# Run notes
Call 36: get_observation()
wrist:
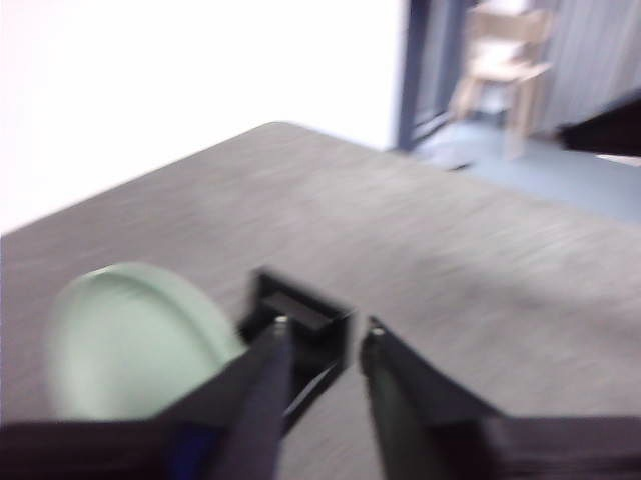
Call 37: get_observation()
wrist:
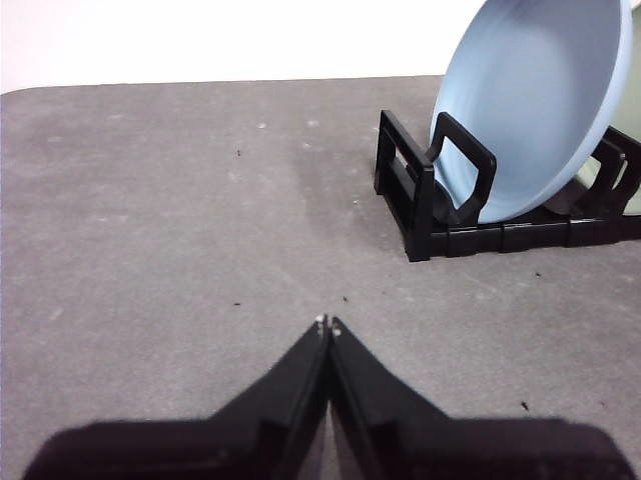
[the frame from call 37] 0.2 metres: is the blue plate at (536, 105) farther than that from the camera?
Yes.
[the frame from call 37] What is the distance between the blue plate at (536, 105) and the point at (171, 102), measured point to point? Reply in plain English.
Around 0.465 metres, point to point.
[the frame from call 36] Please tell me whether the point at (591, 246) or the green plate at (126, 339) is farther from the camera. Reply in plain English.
I think the point at (591, 246).
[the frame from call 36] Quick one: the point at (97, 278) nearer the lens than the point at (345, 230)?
Yes.
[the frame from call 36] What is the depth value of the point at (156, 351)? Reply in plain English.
About 0.331 metres.
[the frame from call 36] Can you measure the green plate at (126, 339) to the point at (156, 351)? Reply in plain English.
Approximately 0.027 metres.
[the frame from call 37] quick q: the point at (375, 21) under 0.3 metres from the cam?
No.
